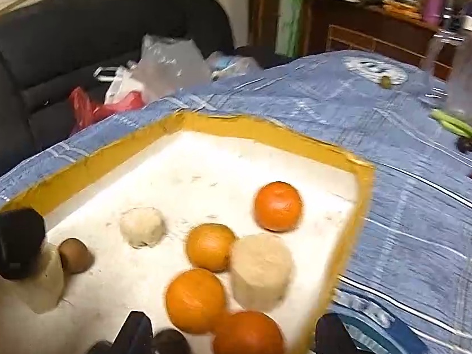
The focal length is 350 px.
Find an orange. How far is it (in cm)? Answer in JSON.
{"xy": [249, 345], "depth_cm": 14.9}
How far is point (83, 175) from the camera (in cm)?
24.0
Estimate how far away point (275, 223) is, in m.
0.23
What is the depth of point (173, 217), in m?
0.25
